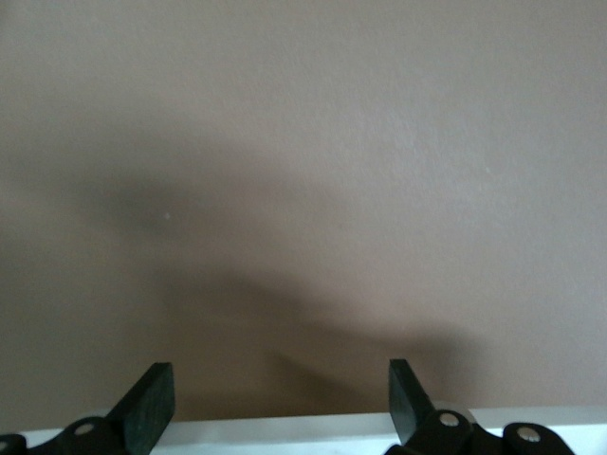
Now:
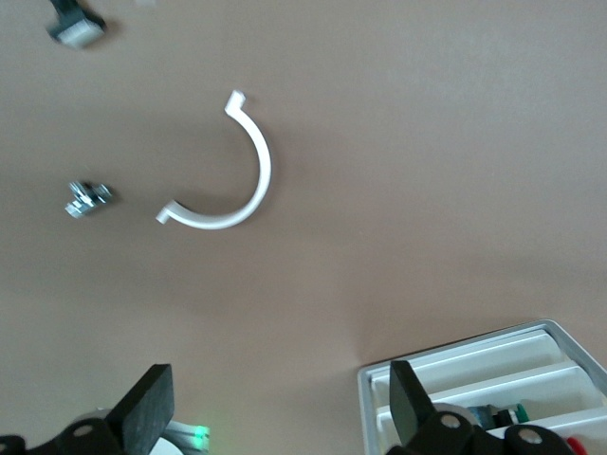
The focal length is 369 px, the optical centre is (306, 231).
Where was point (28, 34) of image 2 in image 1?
out of view
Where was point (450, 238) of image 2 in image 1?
[359, 290]
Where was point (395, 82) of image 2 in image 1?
out of view
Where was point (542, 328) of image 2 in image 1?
out of view
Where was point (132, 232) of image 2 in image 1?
out of view
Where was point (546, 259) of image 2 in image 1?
[533, 389]
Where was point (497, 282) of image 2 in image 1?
hidden
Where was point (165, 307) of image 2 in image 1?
out of view
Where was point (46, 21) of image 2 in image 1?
out of view
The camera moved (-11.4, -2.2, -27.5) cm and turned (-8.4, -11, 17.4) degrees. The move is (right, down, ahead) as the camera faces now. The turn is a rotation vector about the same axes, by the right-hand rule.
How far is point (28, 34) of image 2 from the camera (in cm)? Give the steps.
In image 1: out of view, so can't triangulate
Estimated depth ≈ 42.3 cm
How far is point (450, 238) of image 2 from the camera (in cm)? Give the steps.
In image 1: (359, 290)
Lens distortion: small
Without the rotation = (359, 290) rotated by (8.4, 11, -17.4) degrees = (440, 207)
Disparity in y = 207 − 238 = -31 px
Pixels from centre = 207 − 231 = -24 px
Depth = (focal length × move down − pixels from centre × move ahead) ÷ disparity = (369 × (-2.2) − (-24) × (-27.5)) ÷ (-31) = (-811.8 − 660) ÷ (-31) = -1471.8 ÷ (-31) = 47.5 cm
